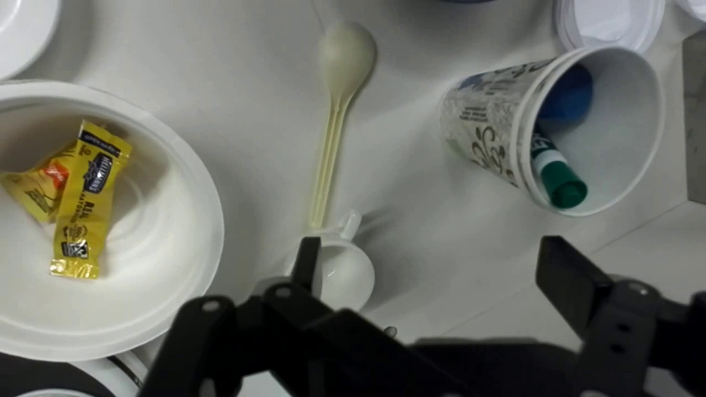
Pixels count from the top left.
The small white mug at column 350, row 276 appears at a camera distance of 29.3 cm.
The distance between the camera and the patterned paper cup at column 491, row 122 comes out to 22.8 cm.
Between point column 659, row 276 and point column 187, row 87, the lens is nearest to point column 187, row 87.
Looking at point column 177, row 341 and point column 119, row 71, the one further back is point column 119, row 71.
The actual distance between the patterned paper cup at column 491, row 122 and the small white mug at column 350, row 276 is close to 14.3 cm.
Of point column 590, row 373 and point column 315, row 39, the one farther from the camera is point column 315, row 39.
